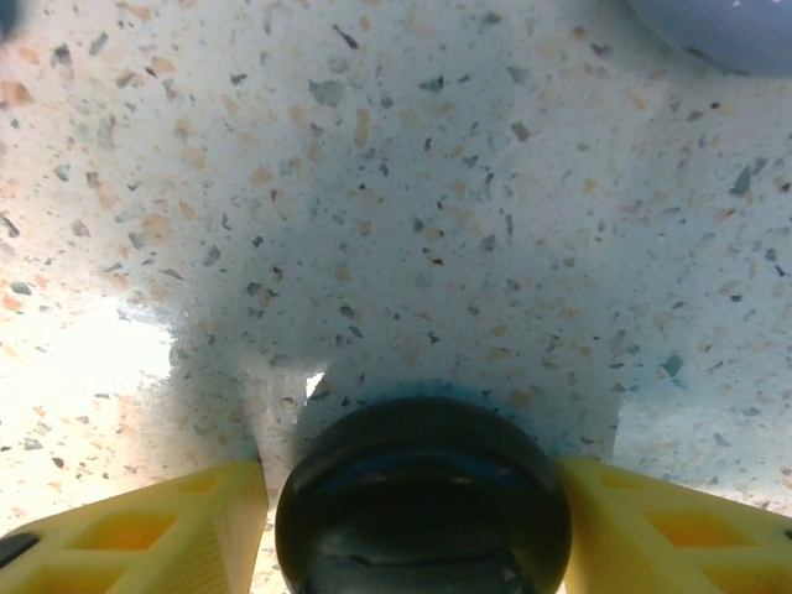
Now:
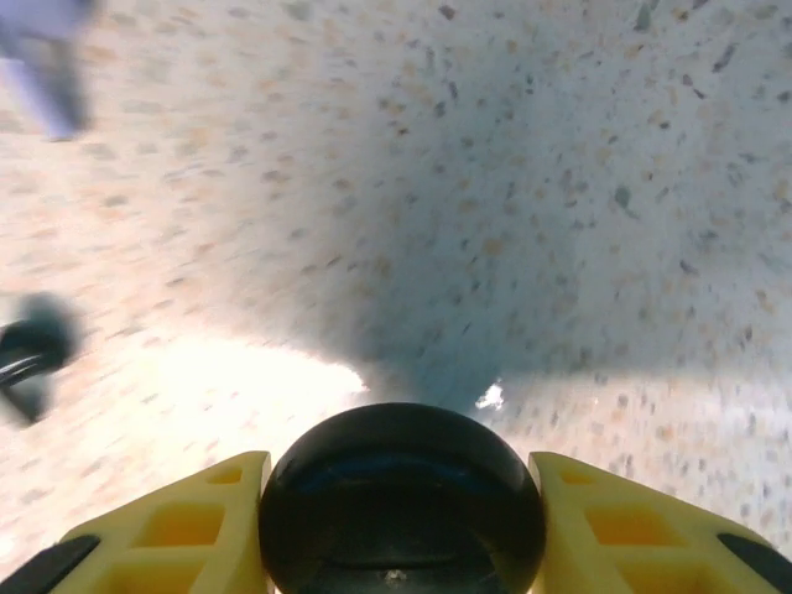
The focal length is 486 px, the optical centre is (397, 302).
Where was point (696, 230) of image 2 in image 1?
[740, 404]
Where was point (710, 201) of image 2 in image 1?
[763, 377]
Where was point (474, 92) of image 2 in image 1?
[535, 230]
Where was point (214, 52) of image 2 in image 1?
[201, 125]
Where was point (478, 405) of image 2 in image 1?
hidden
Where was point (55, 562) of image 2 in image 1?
on the gripper
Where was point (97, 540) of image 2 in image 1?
on the gripper
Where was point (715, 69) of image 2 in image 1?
out of view
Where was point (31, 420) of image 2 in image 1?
out of view
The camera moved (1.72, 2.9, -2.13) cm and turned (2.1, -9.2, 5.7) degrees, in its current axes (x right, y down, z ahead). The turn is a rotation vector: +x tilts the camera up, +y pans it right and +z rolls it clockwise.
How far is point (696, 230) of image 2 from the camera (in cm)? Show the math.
Match in image 1: (740, 404)
Lens distortion: small
With the camera's turn undone = (740, 404) rotated by (-2.1, 9.2, -5.7) degrees = (888, 395)
Parallax in x = 888 - 696 = 192 px
Pixels from centre = 888 - 397 = 491 px
Depth = (focal length * move right - pixels from centre * move ahead) / parallax = (486 * 1.72 - 491 * (-2.13)) / 192 = (835.92 - (-1045.83)) / 192 = 1881.75 / 192 = 9.8 cm
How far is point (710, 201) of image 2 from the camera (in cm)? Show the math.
Match in image 1: (763, 377)
Lens distortion: small
With the camera's turn undone = (763, 377) rotated by (-2.1, 9.2, -5.7) degrees = (914, 361)
Parallax in x = 914 - 710 = 204 px
Pixels from centre = 914 - 397 = 517 px
Depth = (focal length * move right - pixels from centre * move ahead) / parallax = (486 * 1.72 - 517 * (-2.13)) / 204 = (835.92 - (-1101.21)) / 204 = 1937.13 / 204 = 9.5 cm
